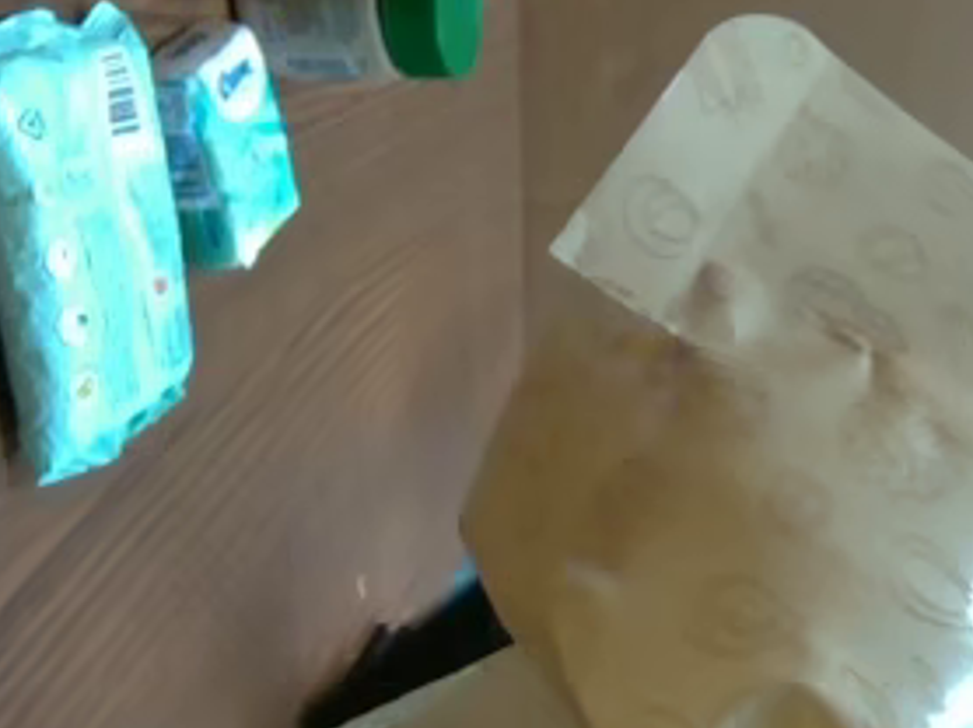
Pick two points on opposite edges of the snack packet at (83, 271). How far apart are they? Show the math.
True size ≈ 12.9 cm
Edges: (36, 13), (117, 454)
Size in pixels = √((117 - 36)² + (454 - 13)²) = 448 px
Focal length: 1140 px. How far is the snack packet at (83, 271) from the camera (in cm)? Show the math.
Depth = focal length × true size / size in pixels = 1140 × 12.9 / 448 = 32.8 cm
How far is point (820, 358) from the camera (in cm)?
8.1
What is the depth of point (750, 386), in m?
0.079
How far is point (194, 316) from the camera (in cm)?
42.9
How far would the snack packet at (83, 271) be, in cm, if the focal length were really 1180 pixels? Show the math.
Depth = focal length × true size / size in pixels = 1180 × 12.9 / 448 = 34.0 cm
